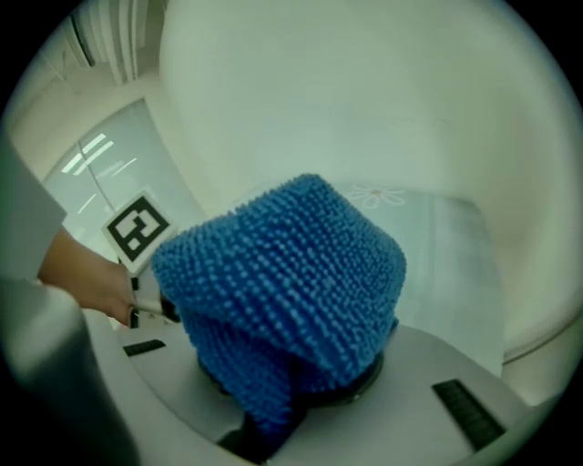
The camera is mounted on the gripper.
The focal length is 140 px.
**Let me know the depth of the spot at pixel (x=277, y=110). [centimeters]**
37.6 cm

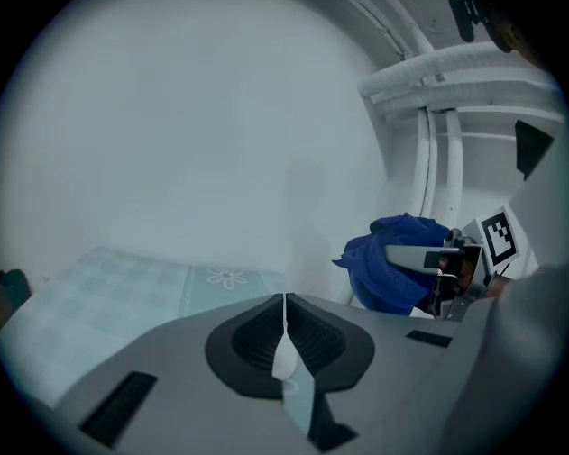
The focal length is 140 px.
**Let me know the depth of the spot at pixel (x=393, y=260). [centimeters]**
14.1 cm

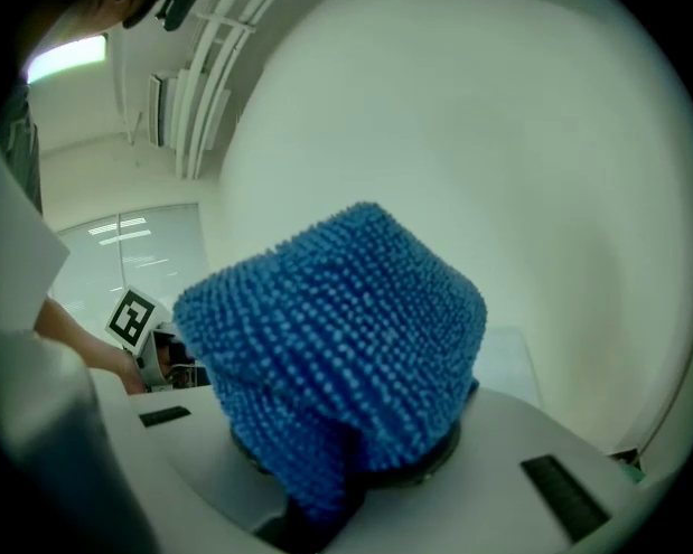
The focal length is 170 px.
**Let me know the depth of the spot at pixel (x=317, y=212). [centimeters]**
66.4 cm

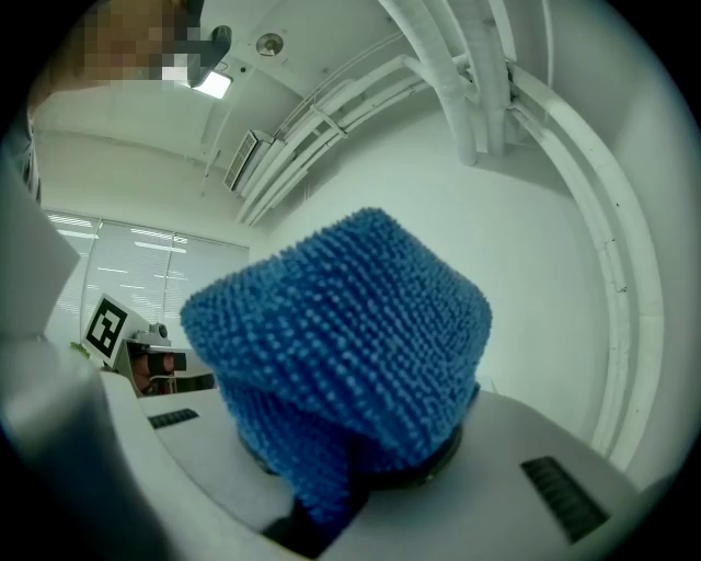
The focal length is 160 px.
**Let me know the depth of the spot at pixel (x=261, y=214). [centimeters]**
209.9 cm

